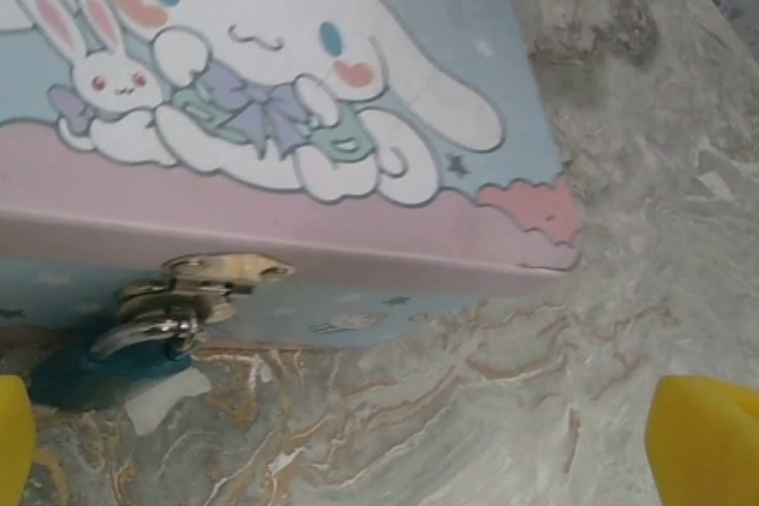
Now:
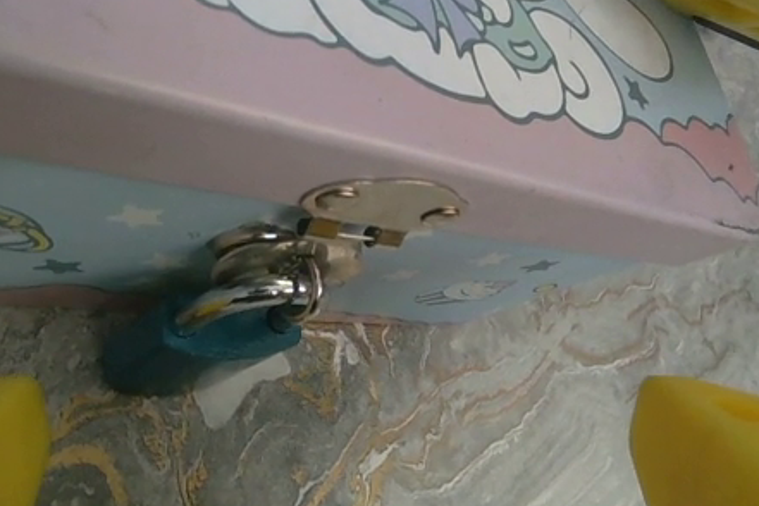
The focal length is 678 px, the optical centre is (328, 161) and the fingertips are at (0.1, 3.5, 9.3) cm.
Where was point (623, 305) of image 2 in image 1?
[533, 324]
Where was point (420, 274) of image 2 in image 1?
[300, 310]
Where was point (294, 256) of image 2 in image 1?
[177, 301]
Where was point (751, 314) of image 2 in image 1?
[667, 328]
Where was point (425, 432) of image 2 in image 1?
[331, 438]
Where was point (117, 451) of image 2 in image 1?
[61, 454]
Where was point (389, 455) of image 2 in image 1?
[296, 456]
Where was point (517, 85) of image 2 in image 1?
[333, 174]
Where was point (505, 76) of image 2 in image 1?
[322, 169]
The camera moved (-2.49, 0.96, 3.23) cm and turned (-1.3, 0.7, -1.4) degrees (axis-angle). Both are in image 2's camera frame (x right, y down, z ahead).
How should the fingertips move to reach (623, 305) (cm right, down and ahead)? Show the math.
In image 1: (533, 324)
Lens distortion: small
Corrected for the turn = (533, 324) rotated by (1.3, -0.7, 1.4) degrees = (519, 312)
Disparity in x = 519 - 623 = -104 px
Pixels from centre = 519 - 328 = 191 px
Depth = (focal length · move right - pixels from centre · move ahead) / disparity = (678 · (-2.49) - 191 · 3.23) / (-104) = (-1688.22 - 616.93) / (-104) = -2305.15 / (-104) = 22.2 cm
Right of the camera ≈ 9.8 cm
Down from the camera ≈ 4.8 cm
From the fingertips = (right, down, depth) - fingertips = (9.8, 4.8, 22.2) - (0.1, 3.5, 9.3) = (9.7, 1.3, 12.9) cm
Between the fingers? no
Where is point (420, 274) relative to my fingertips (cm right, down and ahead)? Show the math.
In image 1: (300, 310)
Lens distortion: small
Corrected for the turn = (300, 310) rotated by (1.3, -0.7, 1.4) degrees = (288, 293)
Disparity in x = 288 - 420 = -132 px
Pixels from centre = 288 - 328 = -40 px
Depth = (focal length · move right - pixels from centre · move ahead) / disparity = (678 · (-2.49) - (-40) · 3.23) / (-132) = (-1688.22 - (-129.2)) / (-132) = -1559.02 / (-132) = 11.8 cm
Right of the camera = (x - centre x) · depth / focal length = (420 - 328) · 11.8 / 678 = 1.6 cm
Down from the camera = (y - centre y) · depth / focal length = (274 - 161) · 11.8 / 678 = 2.0 cm
From the fingertips = (right, down, depth) - fingertips = (1.6, 2.0, 11.8) - (0.1, 3.5, 9.3) = (1.5, -1.5, 2.5) cm
Between the fingers? no
